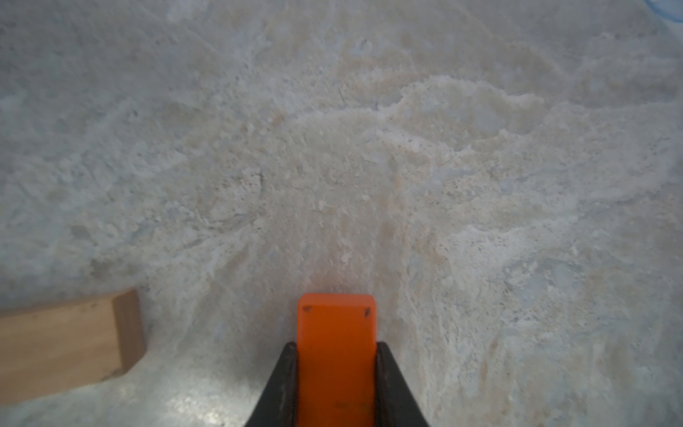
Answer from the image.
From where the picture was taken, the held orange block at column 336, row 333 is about 88 mm away.
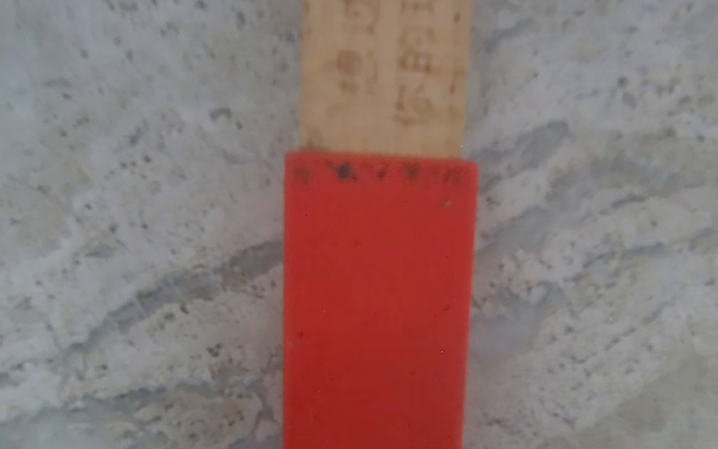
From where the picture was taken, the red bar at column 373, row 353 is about 81 mm away.
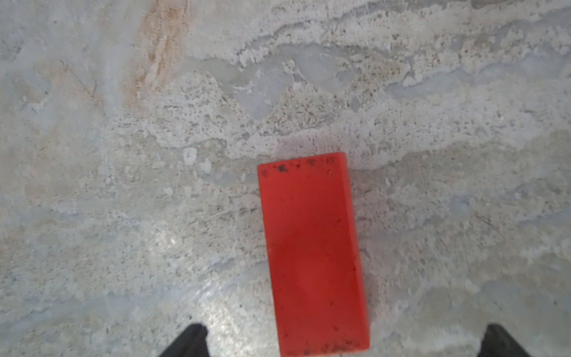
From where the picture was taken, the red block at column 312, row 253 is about 124 mm away.
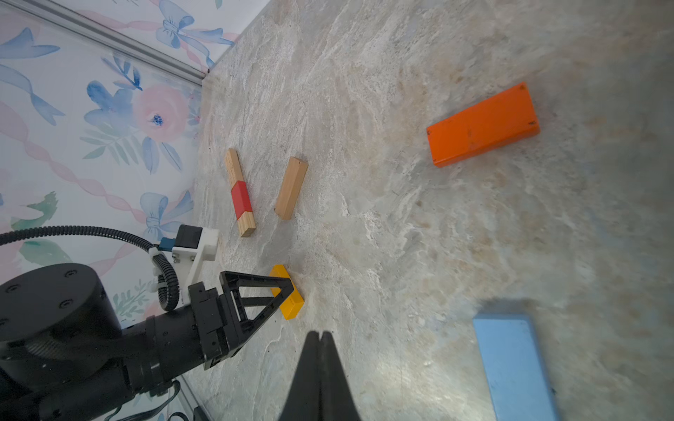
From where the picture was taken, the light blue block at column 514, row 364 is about 140 mm away.
